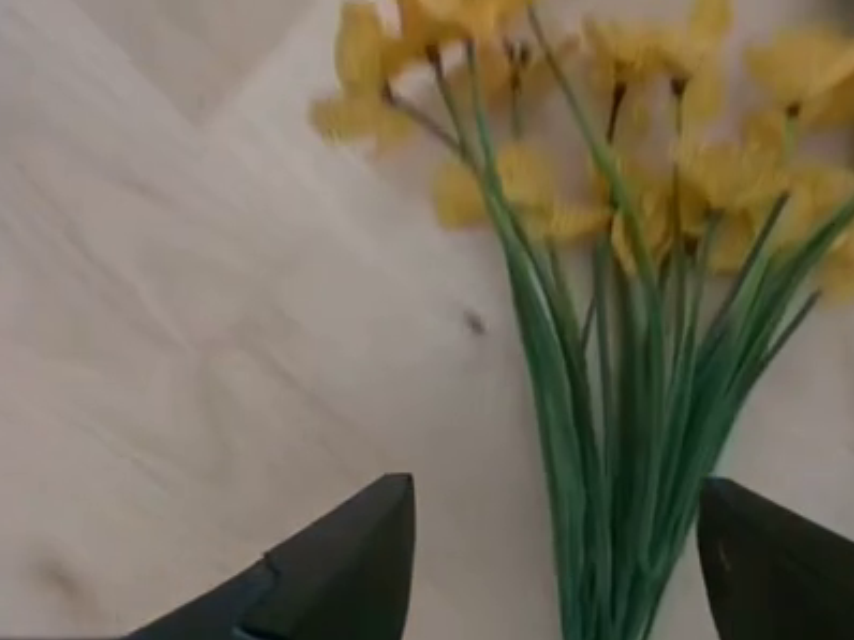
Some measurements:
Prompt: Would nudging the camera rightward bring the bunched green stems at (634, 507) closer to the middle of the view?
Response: yes

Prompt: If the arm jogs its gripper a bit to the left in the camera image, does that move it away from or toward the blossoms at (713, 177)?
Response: away from

